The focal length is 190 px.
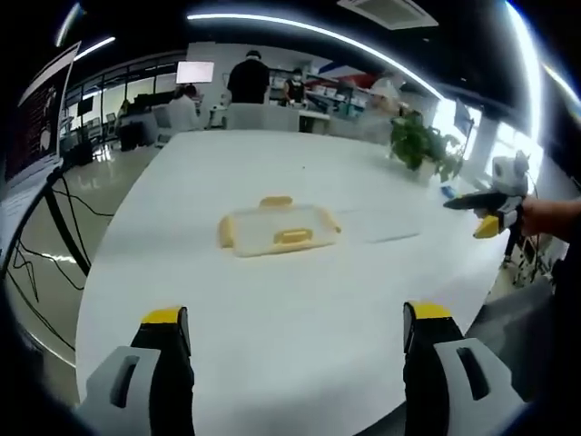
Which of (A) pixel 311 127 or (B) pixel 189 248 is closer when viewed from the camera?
(B) pixel 189 248

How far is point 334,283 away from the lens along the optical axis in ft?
0.809

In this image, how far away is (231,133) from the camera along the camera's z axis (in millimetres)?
889

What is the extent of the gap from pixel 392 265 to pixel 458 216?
514 mm

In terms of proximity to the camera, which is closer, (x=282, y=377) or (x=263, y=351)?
(x=282, y=377)

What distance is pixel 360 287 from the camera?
24.6 centimetres

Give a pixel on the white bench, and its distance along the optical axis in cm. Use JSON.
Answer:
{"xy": [272, 309], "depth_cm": 20.3}

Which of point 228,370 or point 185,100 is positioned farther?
point 185,100

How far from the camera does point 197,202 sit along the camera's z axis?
349 mm

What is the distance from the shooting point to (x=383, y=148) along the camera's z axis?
126.0 centimetres

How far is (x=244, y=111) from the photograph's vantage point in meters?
0.951

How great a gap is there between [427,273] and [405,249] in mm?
69

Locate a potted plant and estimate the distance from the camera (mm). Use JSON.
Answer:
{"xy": [419, 145], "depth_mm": 647}

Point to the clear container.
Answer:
(278, 228)

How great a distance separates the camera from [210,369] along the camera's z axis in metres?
0.129

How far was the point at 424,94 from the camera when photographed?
394.6 centimetres

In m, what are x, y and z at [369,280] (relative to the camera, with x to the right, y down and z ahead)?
(0.107, 0.092, 0.258)

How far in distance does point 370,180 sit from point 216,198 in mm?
480

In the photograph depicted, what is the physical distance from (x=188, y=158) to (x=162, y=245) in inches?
15.82

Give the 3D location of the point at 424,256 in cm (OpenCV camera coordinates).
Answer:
(25.6, 7.8, 31.8)
